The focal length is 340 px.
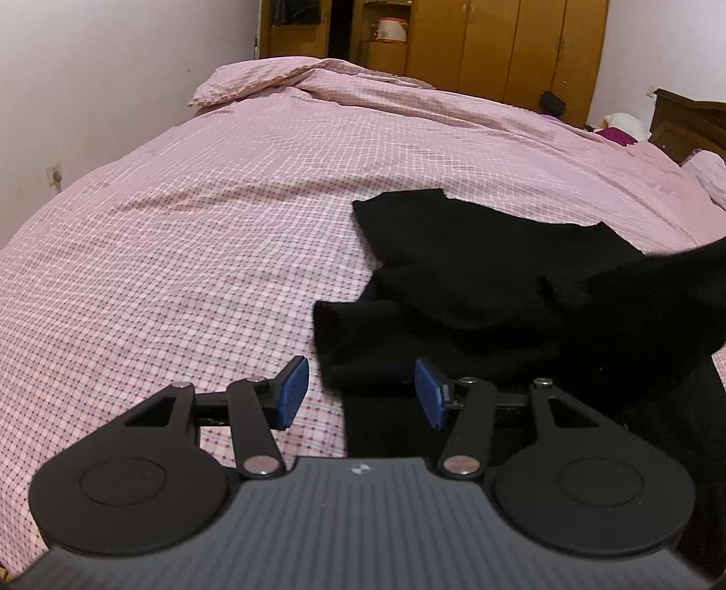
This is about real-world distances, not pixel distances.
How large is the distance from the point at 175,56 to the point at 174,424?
2.666 meters

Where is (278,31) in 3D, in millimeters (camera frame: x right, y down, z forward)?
(-837, -2554, 2575)

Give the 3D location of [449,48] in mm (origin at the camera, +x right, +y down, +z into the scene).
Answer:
(699, -1977, 2210)

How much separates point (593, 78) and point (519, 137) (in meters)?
2.452

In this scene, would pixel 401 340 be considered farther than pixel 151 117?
No

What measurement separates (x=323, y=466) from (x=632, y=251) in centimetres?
54.6

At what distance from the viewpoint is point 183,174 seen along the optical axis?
1.429 feet

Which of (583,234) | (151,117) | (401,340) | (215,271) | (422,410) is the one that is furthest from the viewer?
(151,117)

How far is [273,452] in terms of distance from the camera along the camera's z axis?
0.216ft

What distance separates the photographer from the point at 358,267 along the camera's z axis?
12.03 inches

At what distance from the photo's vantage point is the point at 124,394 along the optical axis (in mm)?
182

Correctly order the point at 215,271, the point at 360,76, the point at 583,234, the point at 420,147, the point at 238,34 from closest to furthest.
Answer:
the point at 215,271 < the point at 583,234 < the point at 420,147 < the point at 360,76 < the point at 238,34

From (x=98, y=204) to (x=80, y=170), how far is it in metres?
1.546

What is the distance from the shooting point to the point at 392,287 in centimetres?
27.1

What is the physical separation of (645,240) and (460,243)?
0.415 metres

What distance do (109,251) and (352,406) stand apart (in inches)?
12.05

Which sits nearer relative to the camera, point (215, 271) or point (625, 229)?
point (215, 271)

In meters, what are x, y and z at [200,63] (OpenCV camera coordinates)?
(-1.273, -1.785, 2.015)

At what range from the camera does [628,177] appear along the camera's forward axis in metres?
0.780

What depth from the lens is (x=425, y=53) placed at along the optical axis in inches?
89.92

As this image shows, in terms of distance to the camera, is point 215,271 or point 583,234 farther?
point 583,234

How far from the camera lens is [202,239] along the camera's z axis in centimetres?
32.3

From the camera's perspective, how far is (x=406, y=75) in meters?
2.458
